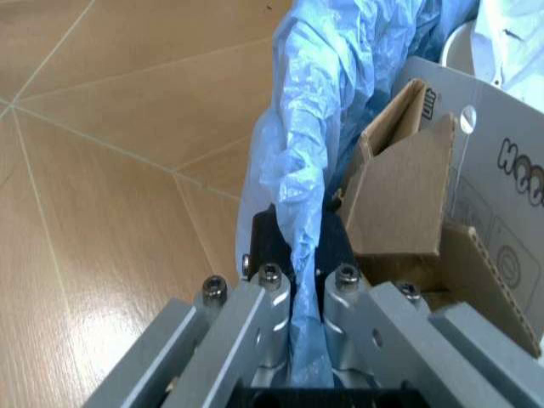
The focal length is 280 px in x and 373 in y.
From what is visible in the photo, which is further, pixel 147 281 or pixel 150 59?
pixel 150 59

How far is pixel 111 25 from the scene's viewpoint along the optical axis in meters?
0.41

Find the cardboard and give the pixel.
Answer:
(408, 213)

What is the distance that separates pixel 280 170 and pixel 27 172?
334mm

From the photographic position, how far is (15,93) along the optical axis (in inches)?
13.11

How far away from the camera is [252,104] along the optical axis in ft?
1.42

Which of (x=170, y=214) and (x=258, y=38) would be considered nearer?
(x=170, y=214)

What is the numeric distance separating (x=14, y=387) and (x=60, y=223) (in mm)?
117

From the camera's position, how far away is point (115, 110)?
362mm

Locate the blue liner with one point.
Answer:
[306, 170]

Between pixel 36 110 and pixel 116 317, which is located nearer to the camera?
pixel 116 317

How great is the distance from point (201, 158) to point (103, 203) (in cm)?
12.3

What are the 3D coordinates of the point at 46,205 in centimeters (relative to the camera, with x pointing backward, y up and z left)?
(-29.6, 0.0, 24.2)

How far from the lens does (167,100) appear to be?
1.280ft

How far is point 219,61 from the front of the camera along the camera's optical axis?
44.8cm

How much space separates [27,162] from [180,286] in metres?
0.20

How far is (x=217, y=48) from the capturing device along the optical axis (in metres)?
0.46

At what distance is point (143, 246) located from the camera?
306mm

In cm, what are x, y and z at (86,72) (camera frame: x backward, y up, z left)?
(-37.1, 13.5, 25.0)
